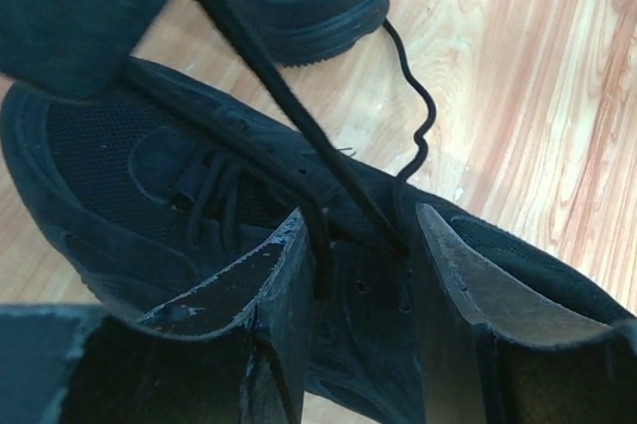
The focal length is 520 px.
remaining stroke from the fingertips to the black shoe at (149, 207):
0.7 in
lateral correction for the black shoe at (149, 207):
Left
